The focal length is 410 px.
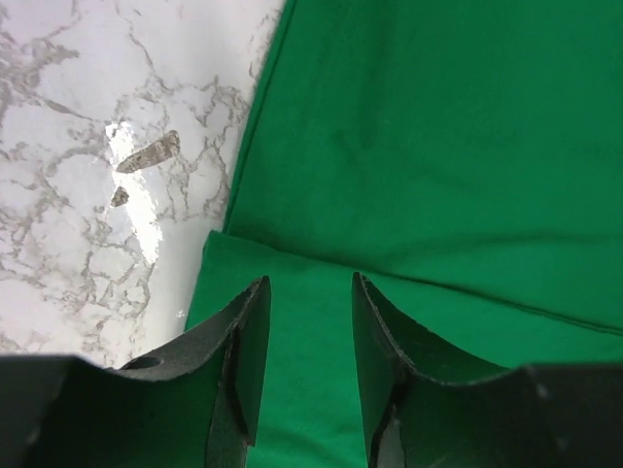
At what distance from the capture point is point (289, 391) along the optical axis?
20.3 centimetres

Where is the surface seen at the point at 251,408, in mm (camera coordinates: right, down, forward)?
(-16, 46, 106)

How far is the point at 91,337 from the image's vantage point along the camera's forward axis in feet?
0.572

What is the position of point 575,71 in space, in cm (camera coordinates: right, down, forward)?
(11.8, -7.3, 17.9)

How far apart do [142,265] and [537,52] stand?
19.1 centimetres

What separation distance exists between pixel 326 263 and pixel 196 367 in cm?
11.9

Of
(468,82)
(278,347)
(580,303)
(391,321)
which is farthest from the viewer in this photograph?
(580,303)

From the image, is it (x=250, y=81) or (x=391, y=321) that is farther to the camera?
(x=250, y=81)

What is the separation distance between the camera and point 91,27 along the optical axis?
136 millimetres

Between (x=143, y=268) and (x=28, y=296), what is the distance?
0.152 ft

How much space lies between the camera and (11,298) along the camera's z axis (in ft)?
0.529

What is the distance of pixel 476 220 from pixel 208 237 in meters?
0.125

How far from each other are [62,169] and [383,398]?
0.139 meters

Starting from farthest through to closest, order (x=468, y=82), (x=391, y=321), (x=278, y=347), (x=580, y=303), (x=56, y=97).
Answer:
(x=580, y=303), (x=278, y=347), (x=468, y=82), (x=56, y=97), (x=391, y=321)

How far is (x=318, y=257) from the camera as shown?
183mm

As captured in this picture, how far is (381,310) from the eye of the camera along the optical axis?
106mm

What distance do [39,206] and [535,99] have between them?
0.212 m

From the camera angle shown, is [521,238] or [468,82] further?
[521,238]

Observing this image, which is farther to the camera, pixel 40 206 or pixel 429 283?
pixel 429 283

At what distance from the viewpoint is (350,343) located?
0.201 metres

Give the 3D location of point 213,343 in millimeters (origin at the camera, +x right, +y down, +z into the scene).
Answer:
(-21, 23, 86)

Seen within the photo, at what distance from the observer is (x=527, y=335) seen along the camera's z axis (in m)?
0.225

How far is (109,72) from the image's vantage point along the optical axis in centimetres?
14.2
